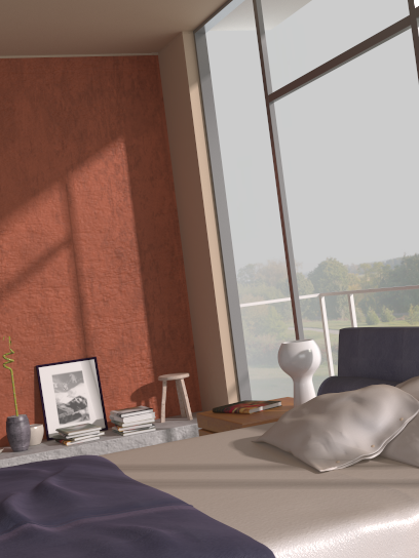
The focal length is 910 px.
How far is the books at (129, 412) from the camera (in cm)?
662.8
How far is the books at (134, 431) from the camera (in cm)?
661.8
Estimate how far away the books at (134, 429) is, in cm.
662.4
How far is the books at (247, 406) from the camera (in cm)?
485.7
